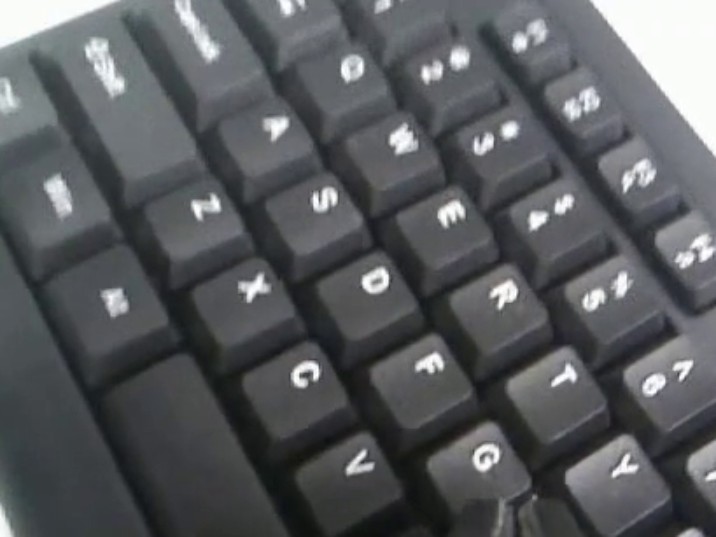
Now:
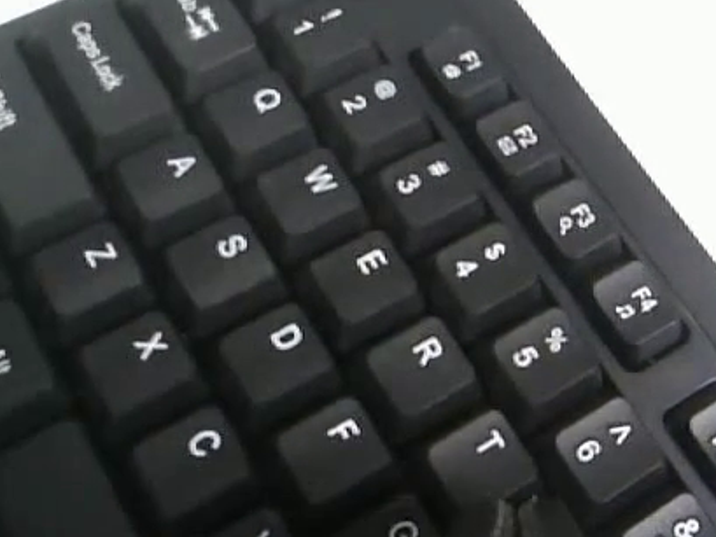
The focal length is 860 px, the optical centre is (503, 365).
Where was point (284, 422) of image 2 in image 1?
[375, 356]
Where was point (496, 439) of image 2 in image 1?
[568, 374]
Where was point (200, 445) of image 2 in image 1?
[301, 376]
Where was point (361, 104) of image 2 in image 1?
[438, 71]
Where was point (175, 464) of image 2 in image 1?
[280, 393]
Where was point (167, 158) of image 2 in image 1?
[263, 121]
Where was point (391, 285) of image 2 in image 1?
[469, 235]
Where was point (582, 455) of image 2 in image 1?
[647, 389]
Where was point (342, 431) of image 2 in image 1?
[428, 365]
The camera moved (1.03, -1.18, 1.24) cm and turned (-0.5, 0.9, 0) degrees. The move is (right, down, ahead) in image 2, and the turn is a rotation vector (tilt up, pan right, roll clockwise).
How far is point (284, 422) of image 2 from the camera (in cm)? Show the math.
In image 1: (375, 356)
Lens distortion: small
Without the rotation = (375, 356) rotated by (0.5, -0.9, 0) degrees = (361, 348)
Parallax in x = 361 − 284 = 77 px
Pixels from centre = 361 − 503 = -142 px
Depth = (focal length × move right − pixels from centre × move ahead) / parallax = (860 × 1.03 − (-142) × 1.24) / 77 = (885.8 − (-176.08)) / 77 = 1061.88 / 77 = 13.8 cm
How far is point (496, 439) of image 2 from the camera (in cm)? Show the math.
In image 1: (568, 374)
Lens distortion: small
Without the rotation = (568, 374) rotated by (0.5, -0.9, 0) degrees = (554, 366)
Parallax in y = 366 − 439 = -73 px
Pixels from centre = 366 − 365 = 1 px
Depth = (focal length × move down − pixels from centre × move ahead) / parallax = (860 × (-1.18) − 1 × 1.24) / (-73) = (-1014.8 − 1.24) / (-73) = -1016.04 / (-73) = 13.9 cm
